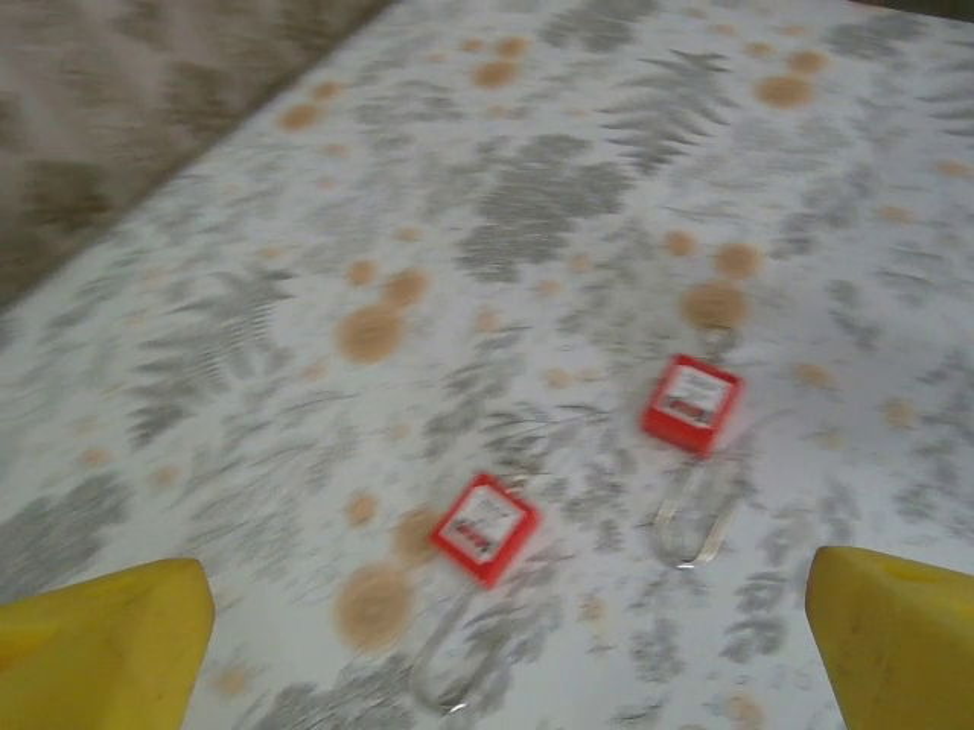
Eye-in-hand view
| fingertip-to-red padlock near (489, 523) distance | 207 millimeters |
